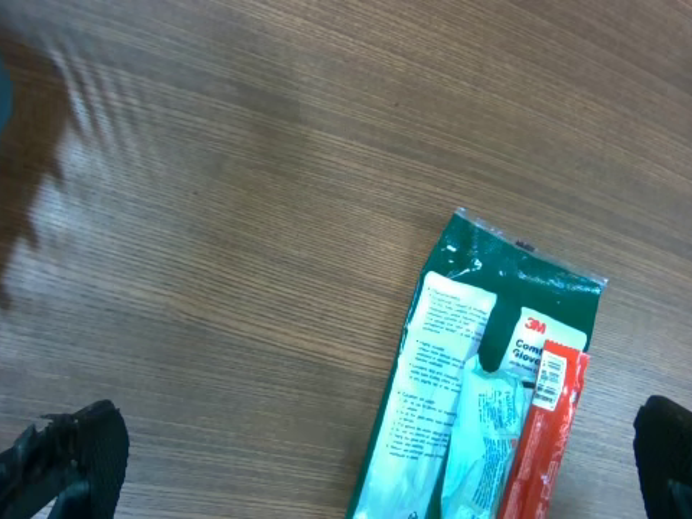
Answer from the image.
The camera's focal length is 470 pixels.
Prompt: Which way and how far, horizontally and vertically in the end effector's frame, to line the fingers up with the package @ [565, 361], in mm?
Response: 120 mm right, 132 mm down

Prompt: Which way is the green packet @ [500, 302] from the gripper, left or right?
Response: right

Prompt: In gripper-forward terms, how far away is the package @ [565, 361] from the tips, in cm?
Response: 18.9 cm

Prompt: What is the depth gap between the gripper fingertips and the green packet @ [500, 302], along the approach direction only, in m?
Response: 0.200 m

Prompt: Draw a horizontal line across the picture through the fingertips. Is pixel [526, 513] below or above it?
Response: below

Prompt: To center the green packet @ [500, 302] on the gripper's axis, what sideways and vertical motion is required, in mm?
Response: 73 mm right, 91 mm down

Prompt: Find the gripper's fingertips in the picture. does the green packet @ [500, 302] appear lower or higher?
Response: higher

